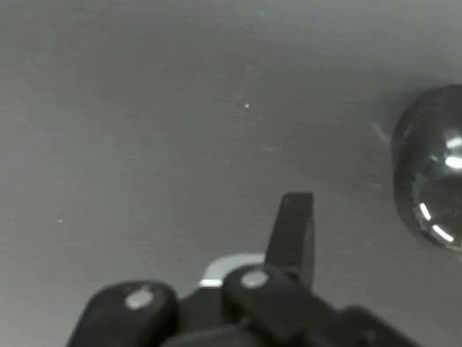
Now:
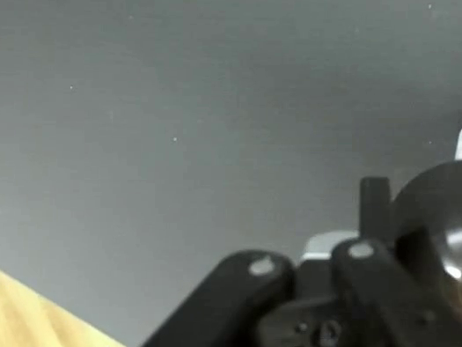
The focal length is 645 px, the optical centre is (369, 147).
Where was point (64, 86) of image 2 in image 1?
out of view
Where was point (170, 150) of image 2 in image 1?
out of view
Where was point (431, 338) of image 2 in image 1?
on the gripper
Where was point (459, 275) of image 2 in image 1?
moved
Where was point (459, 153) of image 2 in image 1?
out of view
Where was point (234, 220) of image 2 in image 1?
out of view
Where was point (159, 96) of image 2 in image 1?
hidden
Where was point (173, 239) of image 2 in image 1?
out of view
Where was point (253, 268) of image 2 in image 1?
on the gripper
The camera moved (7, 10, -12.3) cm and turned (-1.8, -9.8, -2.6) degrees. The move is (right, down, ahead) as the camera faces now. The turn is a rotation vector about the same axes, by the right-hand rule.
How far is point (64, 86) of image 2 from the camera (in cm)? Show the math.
Same point in image 1: out of view, so can't triangulate
Estimated depth ≈ 44.0 cm
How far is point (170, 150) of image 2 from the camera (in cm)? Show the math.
Same point in image 1: out of view, so can't triangulate
Estimated depth ≈ 44.3 cm
